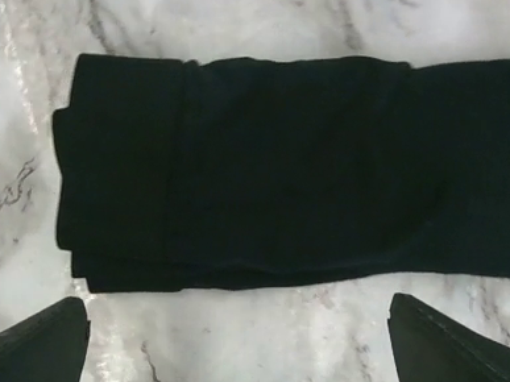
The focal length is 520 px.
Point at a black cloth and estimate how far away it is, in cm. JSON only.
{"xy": [241, 173], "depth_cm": 19.2}
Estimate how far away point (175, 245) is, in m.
0.19
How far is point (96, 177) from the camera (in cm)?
18.6
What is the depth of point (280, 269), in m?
0.20
